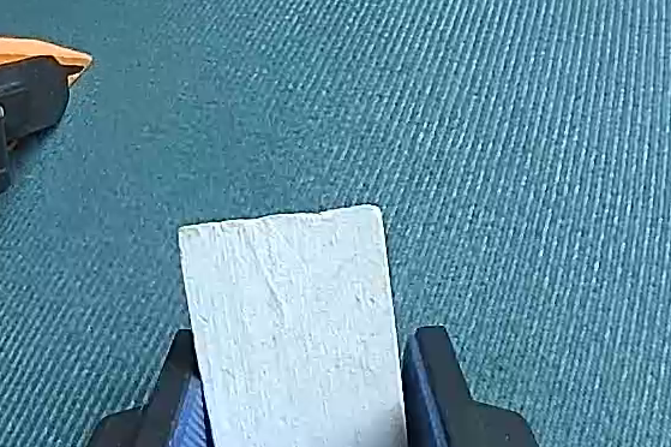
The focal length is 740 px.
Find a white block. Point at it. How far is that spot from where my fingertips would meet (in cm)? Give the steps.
Where the fingertips would meet: pixel (323, 363), depth ≈ 12.9 cm
White block: pixel (289, 298), depth ≈ 10.2 cm
Forward = object depth - fingertip depth = 10.2 - 12.9 = -2.7 cm
Right of the fingertips ≈ -0.5 cm
Down from the fingertips ≈ -1.7 cm
Straight-line distance = √(forward² + right² + down²) = √((-2.7)² + (-0.5)² + (-1.7)²) = 3.2 cm
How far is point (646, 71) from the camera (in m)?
0.162
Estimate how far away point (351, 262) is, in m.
0.102
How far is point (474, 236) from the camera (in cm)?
14.4
